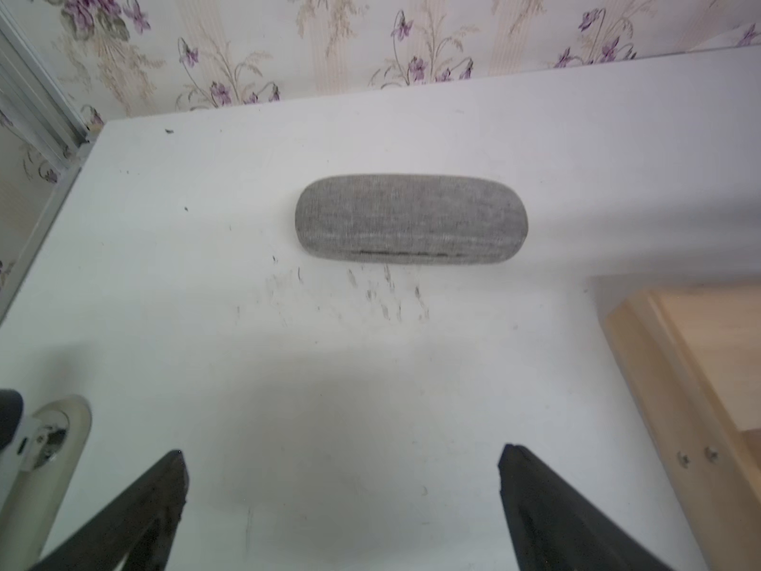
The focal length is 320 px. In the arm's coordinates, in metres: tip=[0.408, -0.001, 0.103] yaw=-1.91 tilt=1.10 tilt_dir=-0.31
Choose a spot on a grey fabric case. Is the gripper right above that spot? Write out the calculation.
Grey fabric case: at (411, 217)
Spot straight below the gripper: (359, 491)
Gap right in the image: about 0.040 m
Gap up in the image: about 0.140 m
Image right, in the arm's axes = (cos(yaw), sin(yaw)) = (cos(-1.91), sin(-1.91)) = (-0.333, -0.943)
Image up, in the arm's axes = (-sin(yaw), cos(yaw)) = (0.943, -0.333)
Move = gap right * image right + gap up * image up = 0.040 * (-0.333, -0.943) + 0.140 * (0.943, -0.333) = (0.119, -0.084) m
Target = tip + move = (0.408, -0.001) + (0.119, -0.084) = (0.527, -0.085) m
Length of the move = sqrt(0.119^2 + (-0.084)^2) = 0.146 m
Lined up (within 0.02 m)? 0.146 >= 0.02, so no
